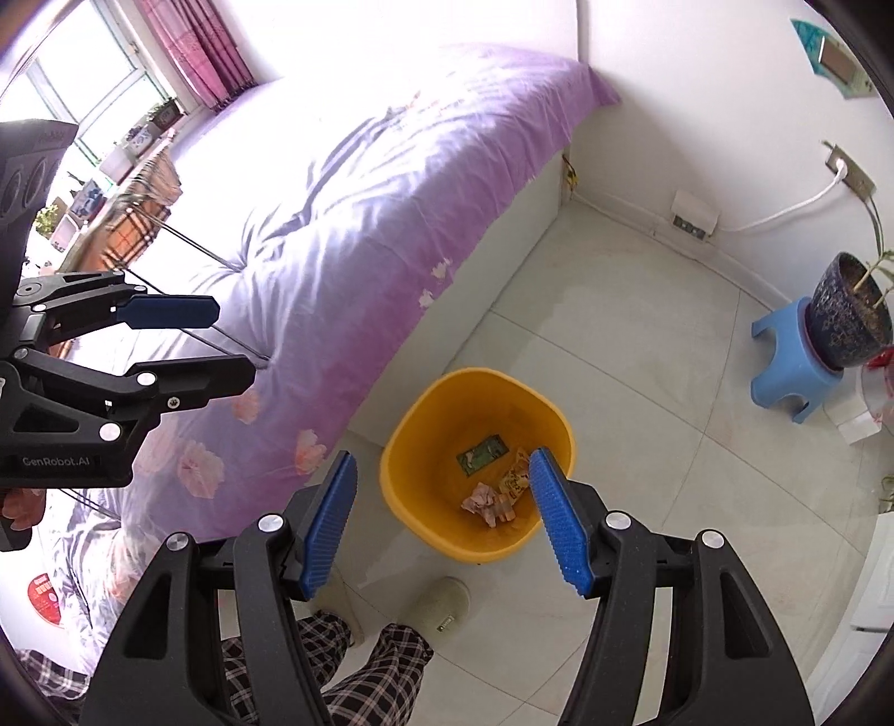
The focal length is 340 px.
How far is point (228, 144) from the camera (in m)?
0.875
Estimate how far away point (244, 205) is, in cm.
58.5
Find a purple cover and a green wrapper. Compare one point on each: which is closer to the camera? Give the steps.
Purple cover: at (347, 224), depth ≈ 42.0 cm
Green wrapper: at (482, 454), depth ≈ 60.6 cm
Depths: 42.0 < 60.6
Answer: purple cover
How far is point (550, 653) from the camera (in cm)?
54.0
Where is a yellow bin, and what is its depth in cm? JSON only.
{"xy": [408, 436], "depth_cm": 44.2}
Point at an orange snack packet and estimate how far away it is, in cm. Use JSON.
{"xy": [514, 479], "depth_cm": 55.0}
